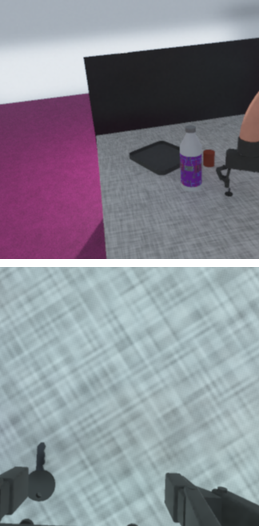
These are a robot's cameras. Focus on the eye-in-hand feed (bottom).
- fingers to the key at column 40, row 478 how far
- ~4.5 centimeters
